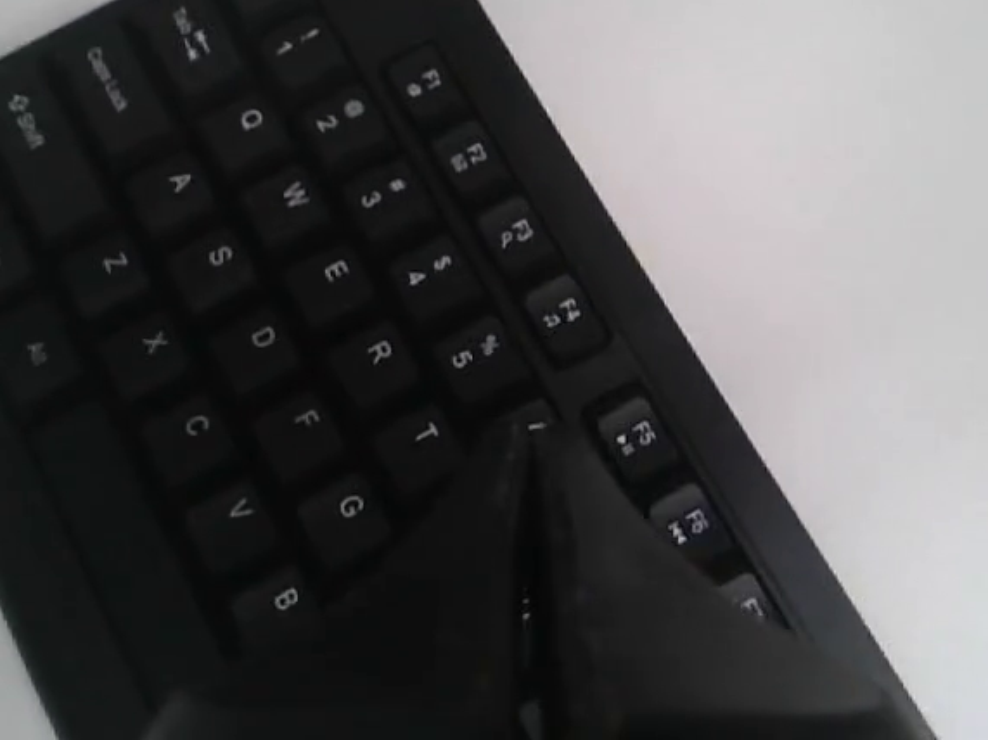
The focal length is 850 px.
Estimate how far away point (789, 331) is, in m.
0.19
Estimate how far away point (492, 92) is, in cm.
18.0
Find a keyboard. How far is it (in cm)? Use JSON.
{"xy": [289, 239], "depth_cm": 17.3}
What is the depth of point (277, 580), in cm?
16.2
